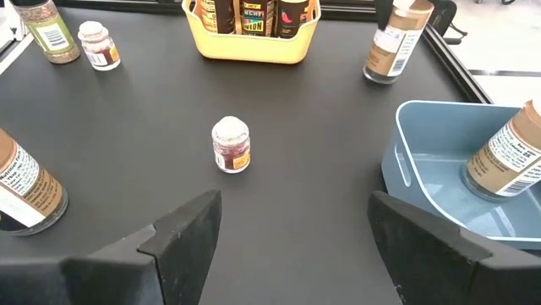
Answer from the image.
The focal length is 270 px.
the blue bin at [444, 130] left/right from fingers:
Right 0.191 metres
the yellow bin at [235, 47] vert. offset from the gripper axis, wrist cam:
Up 0.061 metres
the jar at [230, 130] lateral side relative to the gripper:
Left
the yellow bin at [235, 47] left or right of hand:
Left
